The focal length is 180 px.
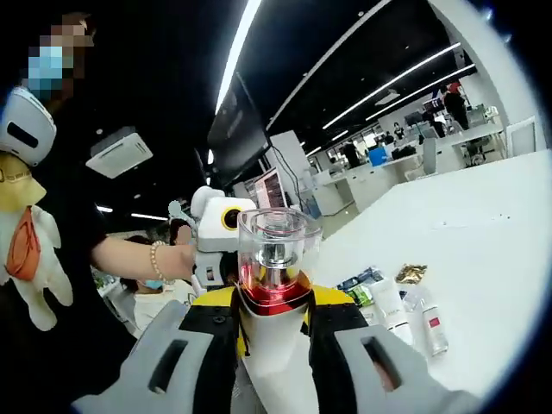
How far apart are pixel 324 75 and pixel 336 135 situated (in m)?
2.805

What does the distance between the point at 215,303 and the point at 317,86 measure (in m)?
4.129

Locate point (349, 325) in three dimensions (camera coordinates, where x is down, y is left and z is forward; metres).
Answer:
(0.052, -0.034, 0.063)

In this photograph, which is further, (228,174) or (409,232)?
(228,174)

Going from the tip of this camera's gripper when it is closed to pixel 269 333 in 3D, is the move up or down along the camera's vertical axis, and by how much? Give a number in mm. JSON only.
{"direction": "down", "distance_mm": 24}

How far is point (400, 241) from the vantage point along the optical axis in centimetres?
43.4

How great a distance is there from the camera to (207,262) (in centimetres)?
18.1

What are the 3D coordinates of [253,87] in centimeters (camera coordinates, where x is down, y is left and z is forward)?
(-201.4, 33.4, 257.0)

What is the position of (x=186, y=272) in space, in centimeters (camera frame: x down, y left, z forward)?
(10.1, 13.5, 25.1)

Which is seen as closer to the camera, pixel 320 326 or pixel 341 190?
pixel 320 326

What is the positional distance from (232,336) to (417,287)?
0.362m

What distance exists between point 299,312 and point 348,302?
0.100 feet

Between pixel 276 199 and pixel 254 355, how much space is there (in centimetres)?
74.9

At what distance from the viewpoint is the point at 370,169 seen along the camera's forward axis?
100.26 inches

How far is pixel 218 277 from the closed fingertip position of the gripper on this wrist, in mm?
72

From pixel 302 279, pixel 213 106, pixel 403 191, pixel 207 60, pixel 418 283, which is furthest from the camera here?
pixel 213 106

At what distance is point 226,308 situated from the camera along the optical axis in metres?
0.081

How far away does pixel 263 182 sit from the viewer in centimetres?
93.8

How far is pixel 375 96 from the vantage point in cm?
407.5

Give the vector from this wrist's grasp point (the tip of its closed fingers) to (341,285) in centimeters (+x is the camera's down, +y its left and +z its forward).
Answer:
(13.6, -15.7, 27.2)

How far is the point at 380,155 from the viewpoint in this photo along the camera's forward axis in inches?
95.54

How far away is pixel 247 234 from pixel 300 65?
3.245 m

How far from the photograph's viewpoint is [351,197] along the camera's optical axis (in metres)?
3.888

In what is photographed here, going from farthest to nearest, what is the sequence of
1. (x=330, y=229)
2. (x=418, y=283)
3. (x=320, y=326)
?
(x=330, y=229) > (x=418, y=283) > (x=320, y=326)

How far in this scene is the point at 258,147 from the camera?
65.8cm

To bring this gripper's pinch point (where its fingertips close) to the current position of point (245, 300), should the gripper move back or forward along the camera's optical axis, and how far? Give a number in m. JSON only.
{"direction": "back", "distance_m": 0.034}

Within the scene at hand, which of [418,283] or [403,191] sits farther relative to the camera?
[403,191]
